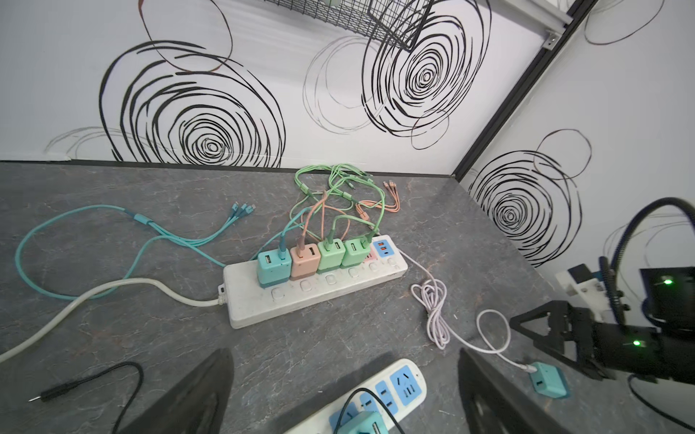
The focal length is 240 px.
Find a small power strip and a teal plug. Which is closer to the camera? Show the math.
Small power strip: at (399, 386), depth: about 31.0 cm
Teal plug: at (546, 378), depth: about 39.2 cm
Comparison: 31.0 < 39.2
Answer: small power strip
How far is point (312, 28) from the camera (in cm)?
43.7
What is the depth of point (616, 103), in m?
0.530
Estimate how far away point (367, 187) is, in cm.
62.6
